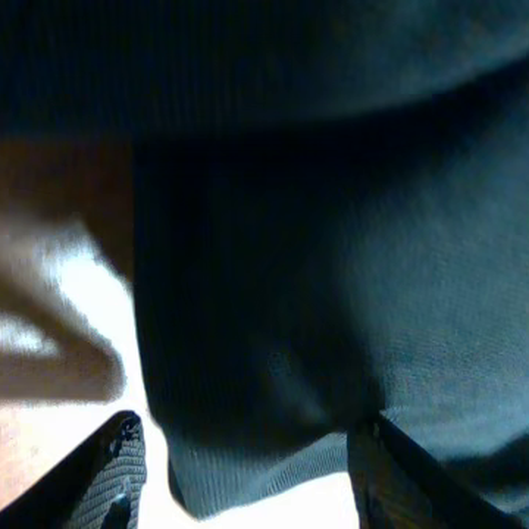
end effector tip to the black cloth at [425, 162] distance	6.3 centimetres.
